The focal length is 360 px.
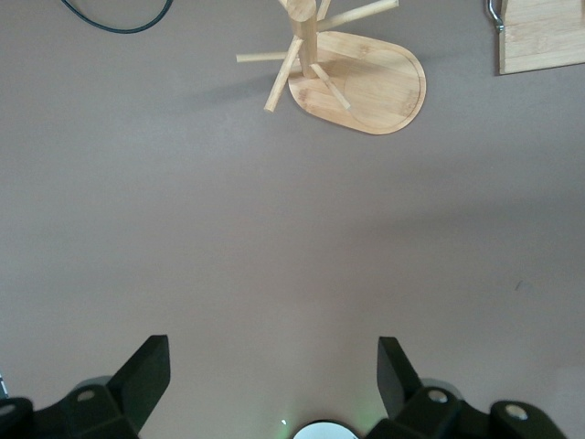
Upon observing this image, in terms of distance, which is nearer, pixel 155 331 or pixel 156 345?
pixel 156 345

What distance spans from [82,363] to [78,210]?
0.319 m

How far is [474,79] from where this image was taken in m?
0.555

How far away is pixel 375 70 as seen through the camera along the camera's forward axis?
0.553 meters

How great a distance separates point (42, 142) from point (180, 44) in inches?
11.84

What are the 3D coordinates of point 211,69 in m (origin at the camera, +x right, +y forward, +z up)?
(-0.137, 0.575, 0.250)

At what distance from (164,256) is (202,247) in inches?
2.92

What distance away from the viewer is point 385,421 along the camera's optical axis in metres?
0.086

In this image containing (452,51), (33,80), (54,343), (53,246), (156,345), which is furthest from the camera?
(54,343)

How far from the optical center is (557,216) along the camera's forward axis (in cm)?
59.5

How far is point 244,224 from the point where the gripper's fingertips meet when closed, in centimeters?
47.6

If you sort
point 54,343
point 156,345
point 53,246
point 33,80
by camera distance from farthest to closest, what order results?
1. point 54,343
2. point 53,246
3. point 33,80
4. point 156,345

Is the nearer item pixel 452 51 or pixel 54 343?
pixel 452 51

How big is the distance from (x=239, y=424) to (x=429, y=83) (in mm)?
737

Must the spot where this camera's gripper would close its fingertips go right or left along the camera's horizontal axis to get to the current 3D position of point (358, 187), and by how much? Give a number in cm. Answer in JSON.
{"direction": "right", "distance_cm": 11.8}

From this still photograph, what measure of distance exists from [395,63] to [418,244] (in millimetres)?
301

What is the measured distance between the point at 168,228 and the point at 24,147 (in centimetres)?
28.8

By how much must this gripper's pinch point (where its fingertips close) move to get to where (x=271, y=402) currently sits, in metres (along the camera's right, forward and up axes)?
(-0.039, 0.546, -0.299)

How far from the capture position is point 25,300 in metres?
0.689

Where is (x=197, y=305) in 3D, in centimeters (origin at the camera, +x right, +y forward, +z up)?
(-18.5, 67.1, -15.6)

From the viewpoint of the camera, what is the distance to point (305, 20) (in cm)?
29.5

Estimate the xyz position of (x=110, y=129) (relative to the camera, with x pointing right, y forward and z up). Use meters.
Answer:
(-0.318, 0.605, 0.162)

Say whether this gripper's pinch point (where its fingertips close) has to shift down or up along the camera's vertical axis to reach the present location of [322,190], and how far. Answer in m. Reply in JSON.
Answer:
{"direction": "up", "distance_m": 0.118}

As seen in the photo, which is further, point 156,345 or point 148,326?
point 148,326

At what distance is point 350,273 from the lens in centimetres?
63.9

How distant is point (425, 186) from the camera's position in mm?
596

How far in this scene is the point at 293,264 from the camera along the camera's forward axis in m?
0.641
